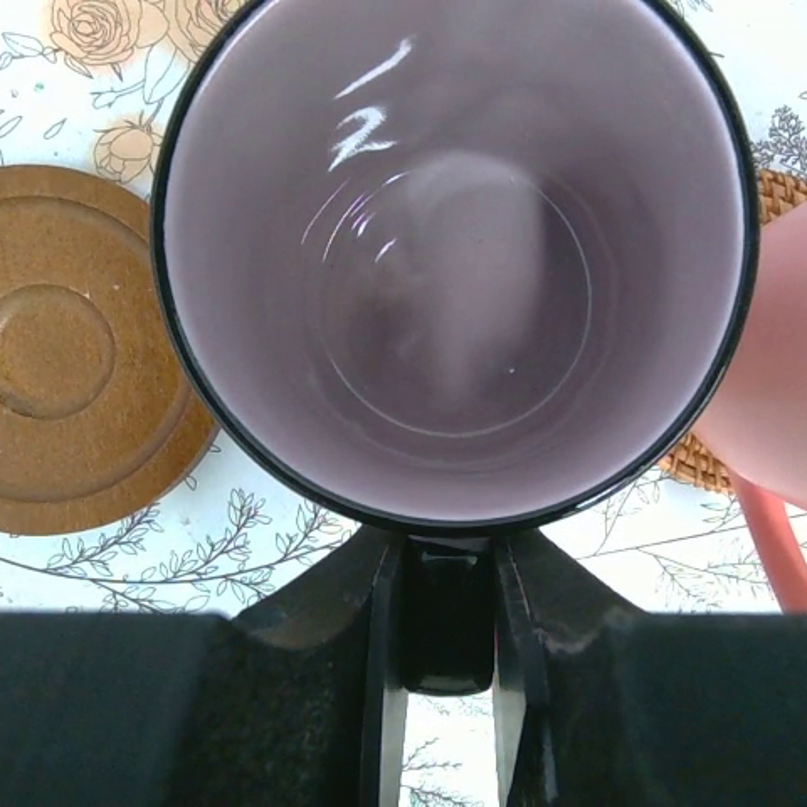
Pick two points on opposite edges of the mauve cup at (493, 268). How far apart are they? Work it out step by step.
Actual span ~ 8.5 cm
Opposite edges: (157, 268), (754, 268)
Span in the image = 754 - 157 = 597 px
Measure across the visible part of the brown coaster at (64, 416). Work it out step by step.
Actual span ~ 10.6 cm
Opposite edges: (69, 170), (69, 530)
Span in the image = 530 - 170 = 360 px
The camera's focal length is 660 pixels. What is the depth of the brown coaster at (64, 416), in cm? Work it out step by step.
Distance from the camera = focal length * actual span / span in the image = 660 * 10.6 / 360 = 19.4 cm
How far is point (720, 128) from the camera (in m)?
0.093
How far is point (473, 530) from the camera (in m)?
0.095
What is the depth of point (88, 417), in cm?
19.5
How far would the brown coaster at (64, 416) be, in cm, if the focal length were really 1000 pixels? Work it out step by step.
Distance from the camera = focal length * actual span / span in the image = 1000 * 10.6 / 360 = 29.4 cm
